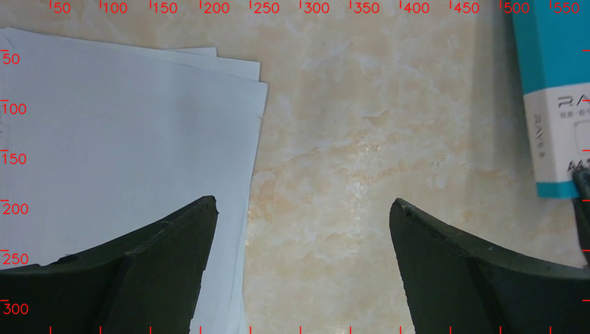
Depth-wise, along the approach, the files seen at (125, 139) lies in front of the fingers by 4 inches.
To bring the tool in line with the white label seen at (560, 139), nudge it right.
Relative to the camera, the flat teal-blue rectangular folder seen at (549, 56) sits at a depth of 10 inches.
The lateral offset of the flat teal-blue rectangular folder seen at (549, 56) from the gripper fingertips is 8 inches right.
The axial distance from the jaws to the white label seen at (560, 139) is 4 inches.
